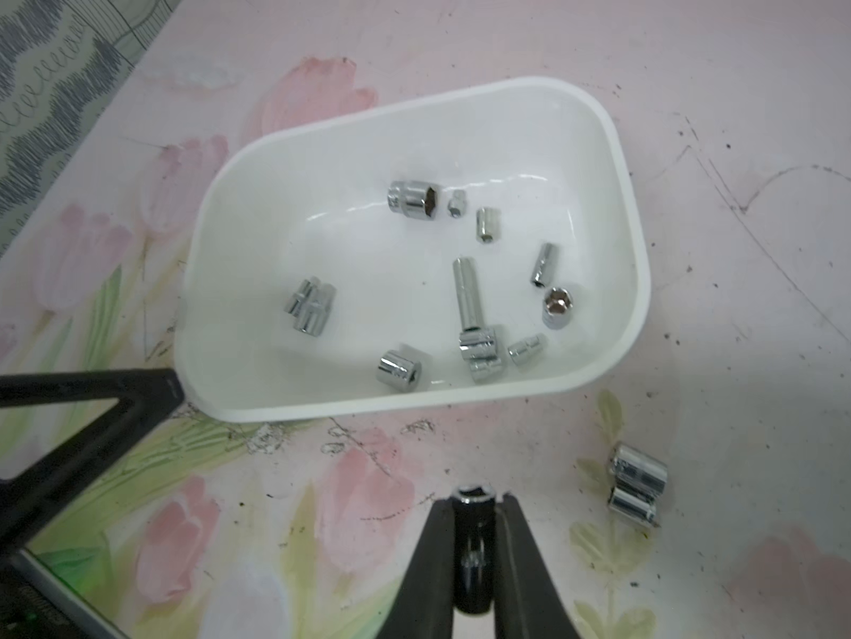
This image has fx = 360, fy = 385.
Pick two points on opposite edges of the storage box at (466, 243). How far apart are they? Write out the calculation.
Physical size ≈ 24.7 cm
Edges: (184, 274), (641, 224)
Size in the image = sqrt((641 - 184)^2 + (274 - 224)^2) = 460 px
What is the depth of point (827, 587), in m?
0.166
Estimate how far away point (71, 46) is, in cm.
37.7
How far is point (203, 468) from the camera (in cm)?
23.8
